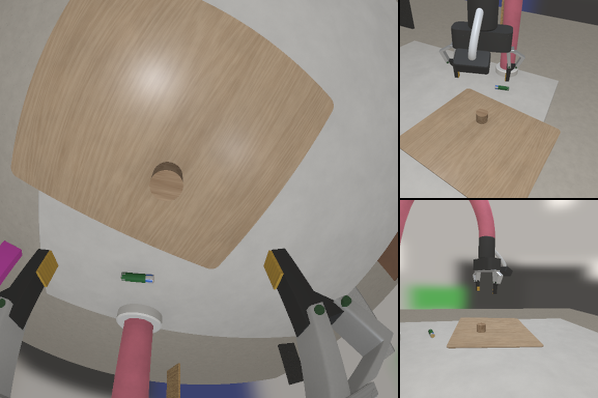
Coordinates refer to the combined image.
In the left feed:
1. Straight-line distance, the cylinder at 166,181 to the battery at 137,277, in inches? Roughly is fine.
7 in
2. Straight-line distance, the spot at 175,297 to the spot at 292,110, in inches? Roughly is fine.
13 in
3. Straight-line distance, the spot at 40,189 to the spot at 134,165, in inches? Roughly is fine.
6 in
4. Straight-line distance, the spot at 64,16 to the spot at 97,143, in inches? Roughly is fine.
6 in
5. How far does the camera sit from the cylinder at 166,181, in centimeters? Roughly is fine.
20 cm
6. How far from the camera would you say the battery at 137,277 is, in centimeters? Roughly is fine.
28 cm
